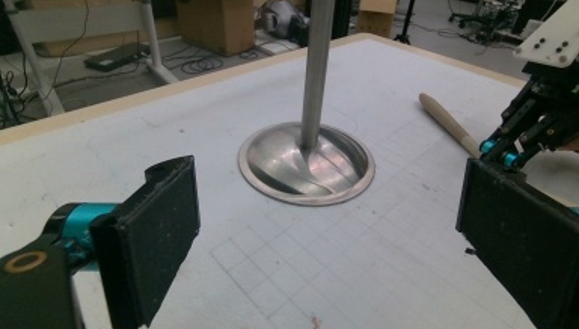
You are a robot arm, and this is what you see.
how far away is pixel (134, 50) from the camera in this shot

210.3 cm.

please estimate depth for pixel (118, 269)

6.4 cm.

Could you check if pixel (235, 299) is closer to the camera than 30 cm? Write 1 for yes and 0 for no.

1

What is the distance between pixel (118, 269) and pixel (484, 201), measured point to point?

8.7 cm.

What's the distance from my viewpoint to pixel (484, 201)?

8.4 cm.

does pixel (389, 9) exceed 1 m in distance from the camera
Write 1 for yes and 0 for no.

1

